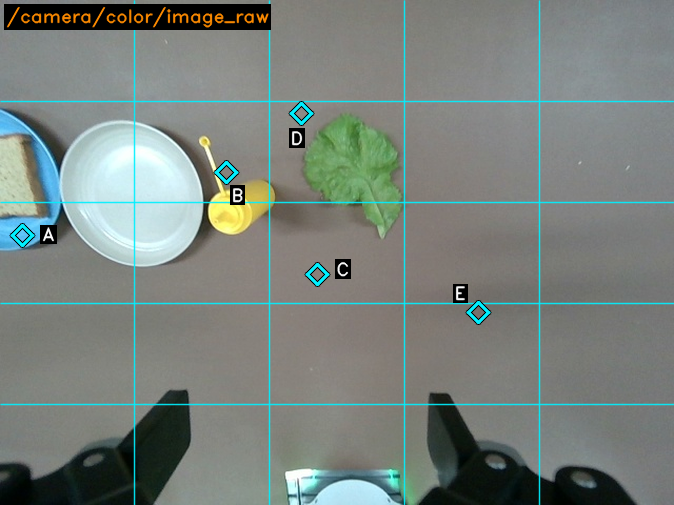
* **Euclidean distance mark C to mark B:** 19.3 cm
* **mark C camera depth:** 60.1 cm
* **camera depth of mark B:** 56.6 cm
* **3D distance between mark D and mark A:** 43.8 cm
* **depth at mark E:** 60.7 cm
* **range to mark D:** 54.2 cm
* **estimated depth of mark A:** 58.0 cm
